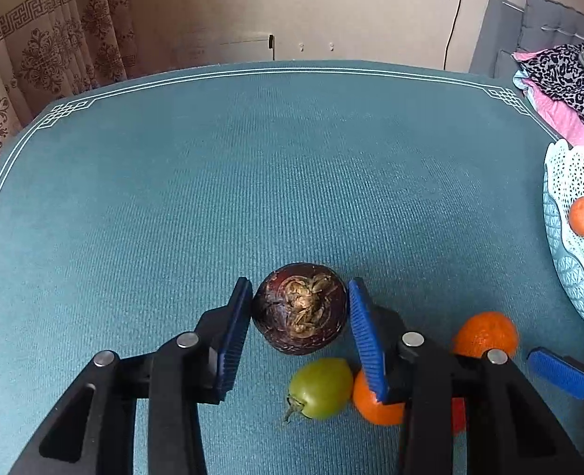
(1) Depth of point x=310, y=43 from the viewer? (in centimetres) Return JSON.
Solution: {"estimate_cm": 106.8}
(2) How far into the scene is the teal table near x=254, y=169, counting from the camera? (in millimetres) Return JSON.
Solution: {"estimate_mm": 210}
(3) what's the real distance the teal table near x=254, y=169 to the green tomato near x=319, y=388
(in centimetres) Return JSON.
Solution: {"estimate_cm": 15.6}
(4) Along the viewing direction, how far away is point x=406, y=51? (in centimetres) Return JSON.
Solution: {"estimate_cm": 112.6}
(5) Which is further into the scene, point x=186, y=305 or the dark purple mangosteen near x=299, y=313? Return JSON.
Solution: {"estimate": "point x=186, y=305"}
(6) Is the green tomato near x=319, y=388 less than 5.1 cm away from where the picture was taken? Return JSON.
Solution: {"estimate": false}
